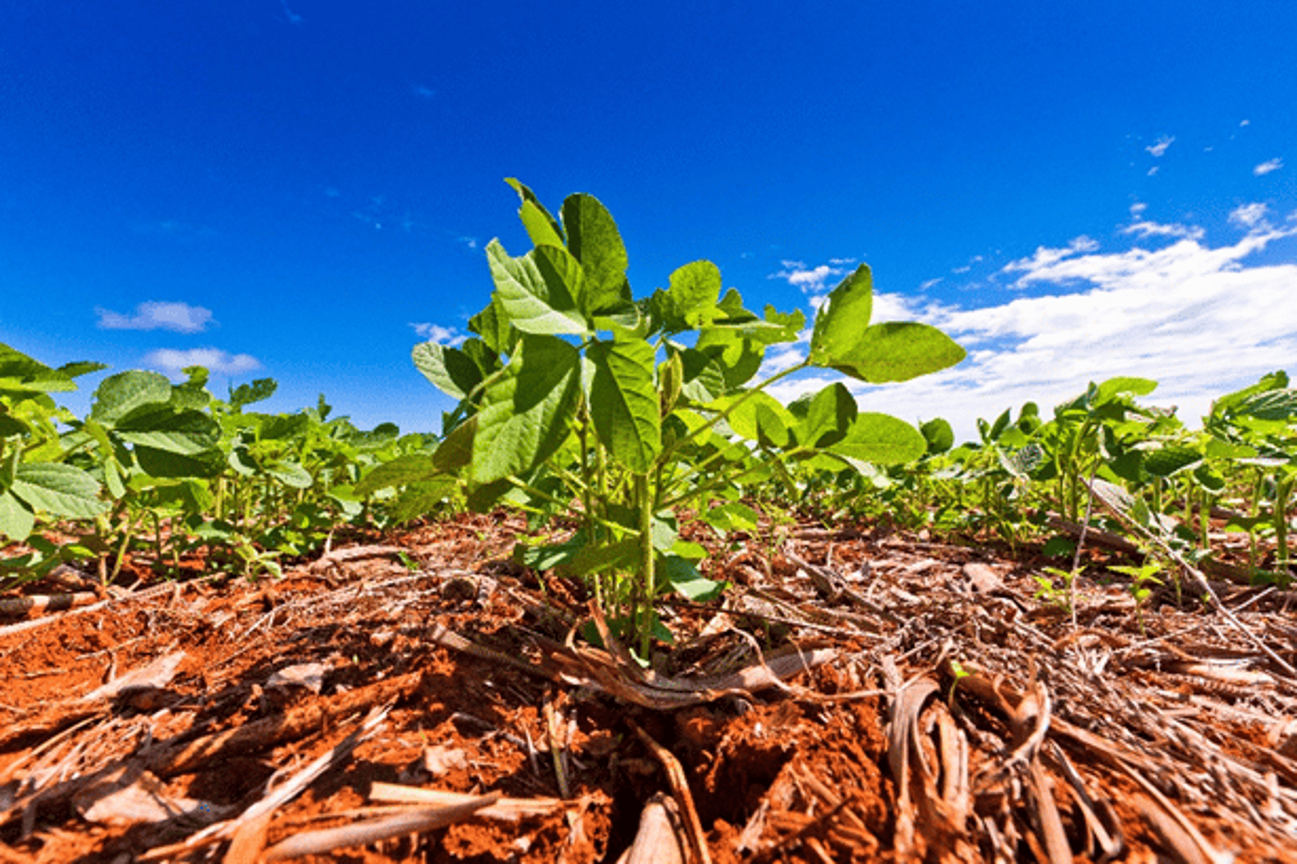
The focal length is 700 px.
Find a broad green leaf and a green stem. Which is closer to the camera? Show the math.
Broad green leaf: pixel (527, 408), depth ≈ 33.9 cm
Green stem: pixel (645, 562), depth ≈ 44.5 cm
Depths: 33.9 < 44.5
Closer to the camera: broad green leaf
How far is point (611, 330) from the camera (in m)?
0.36
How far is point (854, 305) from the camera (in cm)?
38.5
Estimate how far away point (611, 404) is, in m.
0.35
